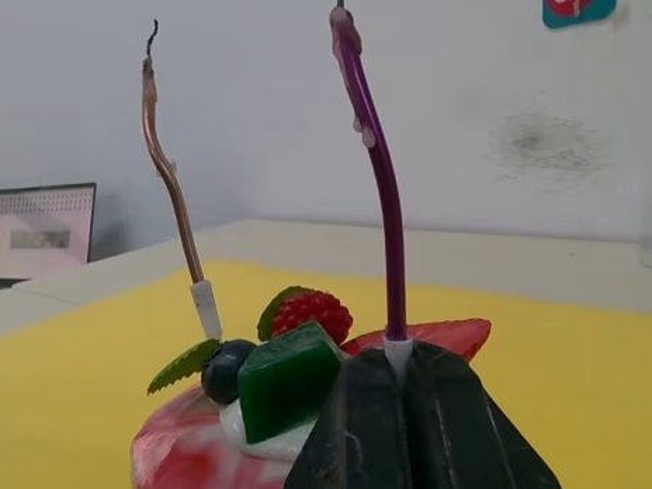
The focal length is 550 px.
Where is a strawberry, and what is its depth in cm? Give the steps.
Location: (297, 305)
Edges: (264, 313), (351, 316)
Apparent size = sqrt((351 - 264)**2 + (316 - 313)**2) = 87 px
Actual size ~ 2.2 cm
Distance from the camera = focal length * actual size / apparent size = 550 * 2.2 / 87 = 13.9 cm
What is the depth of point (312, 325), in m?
0.121
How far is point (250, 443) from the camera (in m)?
0.108
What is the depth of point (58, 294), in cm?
55.7
